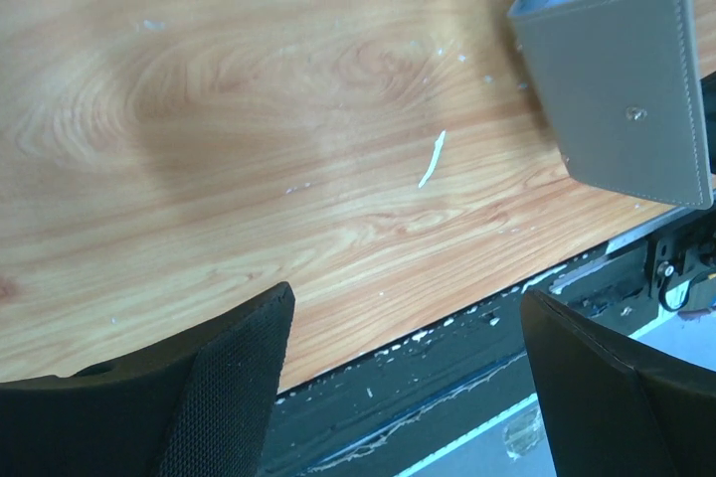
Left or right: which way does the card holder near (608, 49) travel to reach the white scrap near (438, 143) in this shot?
left

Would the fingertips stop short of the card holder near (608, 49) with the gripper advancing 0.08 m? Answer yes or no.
yes

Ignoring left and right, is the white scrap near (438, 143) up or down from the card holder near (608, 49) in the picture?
down

